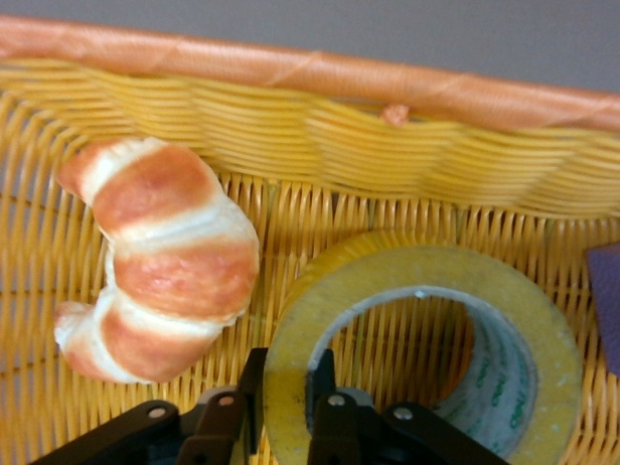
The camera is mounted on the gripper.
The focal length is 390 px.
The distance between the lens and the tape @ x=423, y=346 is 7 in.
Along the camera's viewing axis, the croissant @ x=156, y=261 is 5 in out.
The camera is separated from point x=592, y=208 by 7 in.
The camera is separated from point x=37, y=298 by 7 in.
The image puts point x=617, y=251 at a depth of 6 in.
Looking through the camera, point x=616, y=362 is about 7 in away.
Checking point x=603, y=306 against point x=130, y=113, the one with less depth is point x=130, y=113.
